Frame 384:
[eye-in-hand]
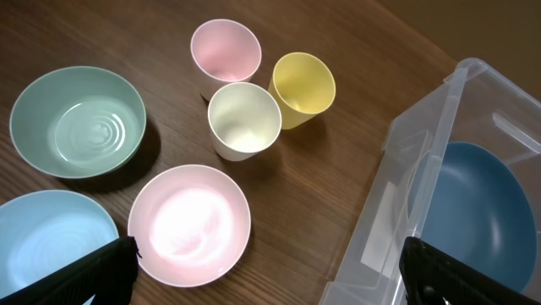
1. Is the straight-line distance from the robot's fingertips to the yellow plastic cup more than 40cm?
no
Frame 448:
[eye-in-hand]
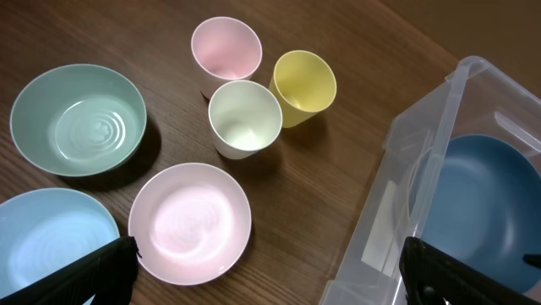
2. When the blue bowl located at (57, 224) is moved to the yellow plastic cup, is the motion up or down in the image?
up
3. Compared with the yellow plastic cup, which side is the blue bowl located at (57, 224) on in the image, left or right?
left
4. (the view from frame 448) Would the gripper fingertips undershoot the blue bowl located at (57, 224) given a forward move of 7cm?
yes
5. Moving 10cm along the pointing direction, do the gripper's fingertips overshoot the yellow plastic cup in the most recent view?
no
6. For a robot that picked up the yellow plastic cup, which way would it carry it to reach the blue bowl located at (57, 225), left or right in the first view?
left
